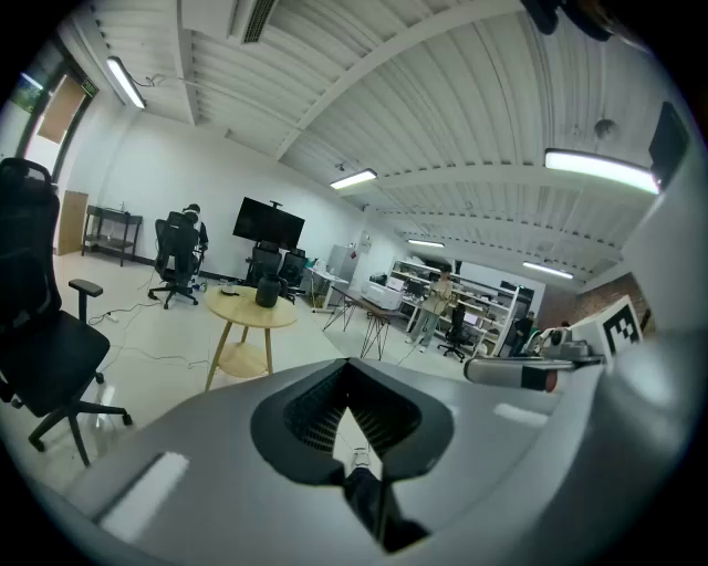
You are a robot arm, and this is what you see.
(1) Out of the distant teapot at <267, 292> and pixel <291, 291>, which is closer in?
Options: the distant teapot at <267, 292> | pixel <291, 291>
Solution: the distant teapot at <267, 292>
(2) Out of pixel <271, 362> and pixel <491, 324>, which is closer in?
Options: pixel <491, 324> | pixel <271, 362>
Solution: pixel <271, 362>
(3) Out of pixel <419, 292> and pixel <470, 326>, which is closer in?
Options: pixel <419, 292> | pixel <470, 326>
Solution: pixel <470, 326>
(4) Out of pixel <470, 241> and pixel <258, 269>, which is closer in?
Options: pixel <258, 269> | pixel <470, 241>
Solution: pixel <258, 269>
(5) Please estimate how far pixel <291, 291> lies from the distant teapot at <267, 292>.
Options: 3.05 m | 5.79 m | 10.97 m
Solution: 3.05 m
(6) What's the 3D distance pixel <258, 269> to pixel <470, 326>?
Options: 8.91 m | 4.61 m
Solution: 4.61 m
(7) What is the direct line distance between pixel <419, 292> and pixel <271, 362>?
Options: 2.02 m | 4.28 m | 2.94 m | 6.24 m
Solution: 4.28 m
